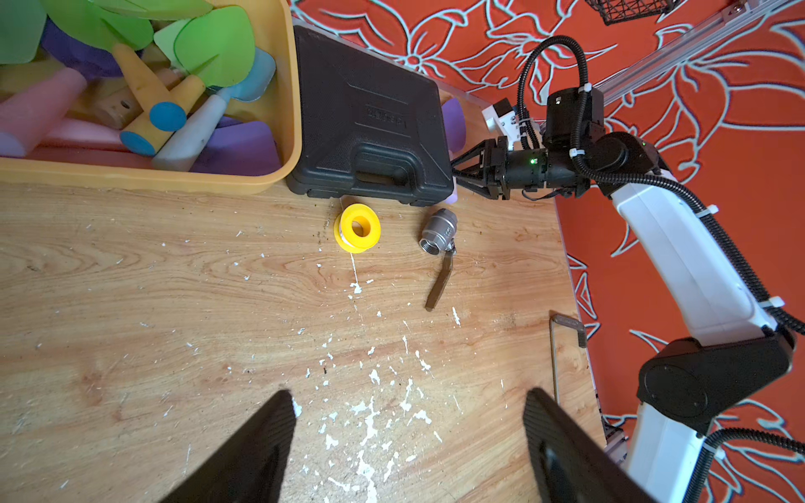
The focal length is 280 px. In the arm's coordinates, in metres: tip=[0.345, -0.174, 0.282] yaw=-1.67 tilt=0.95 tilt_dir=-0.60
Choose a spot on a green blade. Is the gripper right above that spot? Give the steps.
Green blade: pixel (93, 25)
Going straight down, the gripper lands at: (271, 363)
Gap right in the picture: about -0.198 m
Gap up in the picture: about 0.282 m
Picture right, in the arm's axes = (cos(yaw), sin(yaw)) = (cos(-1.67), sin(-1.67)) = (-0.099, -0.995)
Picture up, in the arm's axes = (-sin(yaw), cos(yaw)) = (0.995, -0.099)
Move = gap right * picture right + gap up * picture up = -0.198 * (-0.099, -0.995) + 0.282 * (0.995, -0.099) = (0.300, 0.169) m
Goal = tip + move = (0.345, -0.174) + (0.300, 0.169) = (0.645, -0.005) m
Length of the move = sqrt(0.300^2 + 0.169^2) = 0.344 m
Lined up (within 0.02 m)? 0.344 >= 0.02, so no
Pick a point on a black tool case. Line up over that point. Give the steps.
Black tool case: pixel (373, 124)
Going straight down, the gripper lands at: (271, 363)
Gap right in the picture: about 0.071 m
Gap up in the picture: about 0.269 m
Picture right, in the arm's axes = (cos(yaw), sin(yaw)) = (cos(-1.67), sin(-1.67)) = (-0.099, -0.995)
Picture up, in the arm's axes = (-sin(yaw), cos(yaw)) = (0.995, -0.099)
Move = gap right * picture right + gap up * picture up = 0.071 * (-0.099, -0.995) + 0.269 * (0.995, -0.099) = (0.261, -0.097) m
Goal = tip + move = (0.345, -0.174) + (0.261, -0.097) = (0.606, -0.271) m
Length of the move = sqrt(0.261^2 + (-0.097)^2) = 0.278 m
Lined up already (within 0.02 m)? 0.278 >= 0.02, so no
